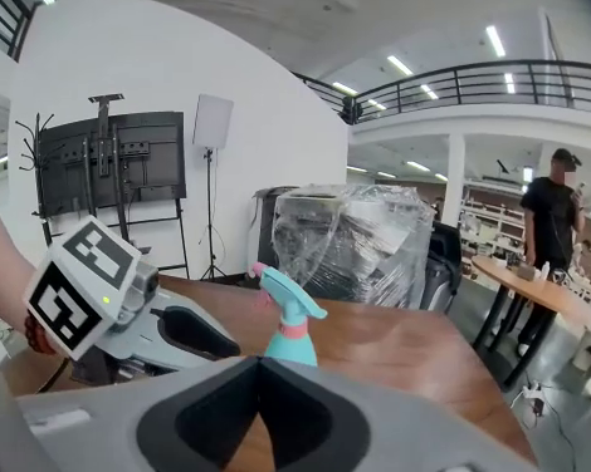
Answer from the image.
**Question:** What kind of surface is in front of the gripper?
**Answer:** A brown wooden tabletop

**Question:** Point (x=97, y=273) and the bottle near (x=292, y=345): which is further from the camera? Return JSON.
**Answer:** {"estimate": "bottle near (x=292, y=345)"}

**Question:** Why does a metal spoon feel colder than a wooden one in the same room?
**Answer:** Metal conducts heat away from your hand faster than wood does.

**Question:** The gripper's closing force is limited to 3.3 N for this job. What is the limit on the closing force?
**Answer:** The closing force is limited to 3.3 N.

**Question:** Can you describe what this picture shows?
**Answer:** Two grippers are at a brown table with a teal and pink spray bottle, in a large white-walled room with plastic-wrapped items behind the table and a person in black standing at the right.

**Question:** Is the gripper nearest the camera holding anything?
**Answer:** No, it looks empty

**Question:** Point (x=345, y=304) or point (x=126, y=347), which one's closer? Return JSON.
**Answer:** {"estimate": "point (x=126, y=347)"}

